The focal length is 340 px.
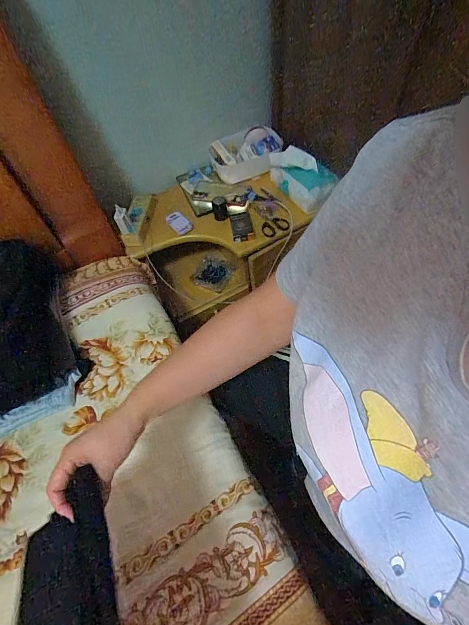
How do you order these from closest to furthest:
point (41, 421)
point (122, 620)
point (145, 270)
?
point (122, 620) < point (41, 421) < point (145, 270)

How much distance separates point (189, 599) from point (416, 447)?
0.417 meters

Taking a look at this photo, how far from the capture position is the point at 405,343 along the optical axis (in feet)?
0.799

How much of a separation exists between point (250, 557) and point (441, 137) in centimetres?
55.6

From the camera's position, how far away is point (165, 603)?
1.514 feet

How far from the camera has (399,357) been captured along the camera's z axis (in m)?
0.248

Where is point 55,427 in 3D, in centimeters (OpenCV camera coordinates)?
(-33.0, 21.2, 62.2)

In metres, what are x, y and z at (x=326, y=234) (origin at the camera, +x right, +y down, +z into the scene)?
(0.080, -0.068, 0.293)

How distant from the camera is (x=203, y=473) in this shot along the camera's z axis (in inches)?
22.01

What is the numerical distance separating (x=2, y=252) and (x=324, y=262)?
71.9 cm

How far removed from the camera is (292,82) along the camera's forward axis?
901mm

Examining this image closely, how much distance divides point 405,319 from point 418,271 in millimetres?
35

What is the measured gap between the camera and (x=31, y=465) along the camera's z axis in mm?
596

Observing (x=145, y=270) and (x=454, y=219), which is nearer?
(x=454, y=219)

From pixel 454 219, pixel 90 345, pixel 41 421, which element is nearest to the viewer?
pixel 454 219

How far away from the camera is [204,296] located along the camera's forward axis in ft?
3.205

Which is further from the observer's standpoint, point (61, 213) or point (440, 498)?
point (61, 213)

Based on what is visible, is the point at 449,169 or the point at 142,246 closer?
the point at 449,169

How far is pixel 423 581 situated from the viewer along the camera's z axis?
0.757 feet

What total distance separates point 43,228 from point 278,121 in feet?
2.325

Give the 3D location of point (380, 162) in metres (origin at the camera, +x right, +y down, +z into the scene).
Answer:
(0.110, -0.113, 0.254)

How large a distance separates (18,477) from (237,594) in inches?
16.26

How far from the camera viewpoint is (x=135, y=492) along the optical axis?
546 mm
